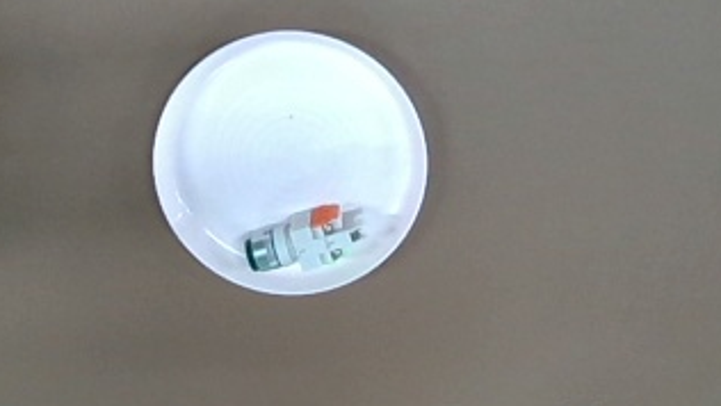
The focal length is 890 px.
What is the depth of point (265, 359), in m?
0.643
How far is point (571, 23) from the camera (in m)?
0.593
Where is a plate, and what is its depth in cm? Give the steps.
Position in the image: (288, 124)
Edge pixels: (154, 161), (425, 161)
Size in pixels = 425 - 154 = 271 px
Physical size ≈ 18.4 cm
Distance = focal length · physical size / size in pixels = 890 · 18.4 / 271 = 60.4 cm
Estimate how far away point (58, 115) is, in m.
0.608
